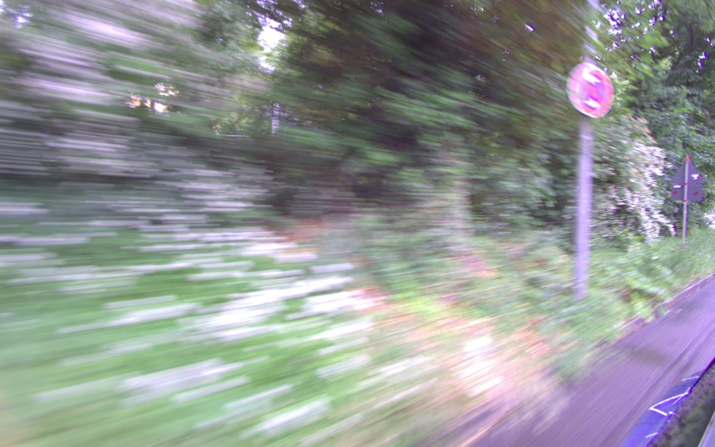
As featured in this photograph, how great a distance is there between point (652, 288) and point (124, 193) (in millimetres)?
7229

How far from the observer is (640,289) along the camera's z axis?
21.4 feet

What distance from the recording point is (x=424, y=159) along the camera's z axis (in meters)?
4.76

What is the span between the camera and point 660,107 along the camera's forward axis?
14452 mm

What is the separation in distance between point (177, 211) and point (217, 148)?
0.85 meters

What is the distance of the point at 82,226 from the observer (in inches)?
134

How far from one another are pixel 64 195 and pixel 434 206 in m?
3.59

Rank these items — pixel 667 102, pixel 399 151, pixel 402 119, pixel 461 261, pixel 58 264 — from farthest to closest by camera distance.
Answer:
pixel 667 102
pixel 461 261
pixel 399 151
pixel 402 119
pixel 58 264

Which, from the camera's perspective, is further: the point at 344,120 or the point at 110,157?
the point at 344,120

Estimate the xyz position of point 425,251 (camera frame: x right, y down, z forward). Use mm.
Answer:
(772, 303, 4525)

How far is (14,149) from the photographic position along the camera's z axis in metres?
3.09

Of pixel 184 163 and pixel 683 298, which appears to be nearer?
pixel 184 163

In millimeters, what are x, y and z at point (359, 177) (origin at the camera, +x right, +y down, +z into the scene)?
(26, -698, 6249)

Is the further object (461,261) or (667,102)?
(667,102)

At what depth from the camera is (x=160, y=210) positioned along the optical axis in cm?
343

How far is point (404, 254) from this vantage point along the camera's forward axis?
454cm

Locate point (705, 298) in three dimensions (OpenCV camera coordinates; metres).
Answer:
(6.15, 1.28, 7.20)

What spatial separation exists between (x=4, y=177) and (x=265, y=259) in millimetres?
2351

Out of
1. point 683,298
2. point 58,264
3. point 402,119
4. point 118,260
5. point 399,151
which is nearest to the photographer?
point 58,264

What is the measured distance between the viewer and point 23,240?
2.85 metres

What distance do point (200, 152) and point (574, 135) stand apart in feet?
25.4

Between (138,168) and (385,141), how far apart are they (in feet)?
9.17

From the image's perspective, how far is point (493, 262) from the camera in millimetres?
5359
